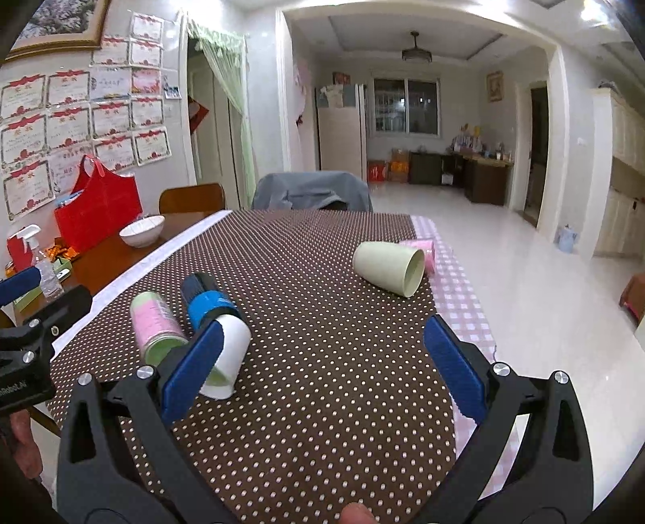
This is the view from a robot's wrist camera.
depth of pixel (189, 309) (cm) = 28
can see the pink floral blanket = No.
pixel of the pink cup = (429, 253)
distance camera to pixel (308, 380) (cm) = 25
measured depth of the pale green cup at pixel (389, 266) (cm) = 36
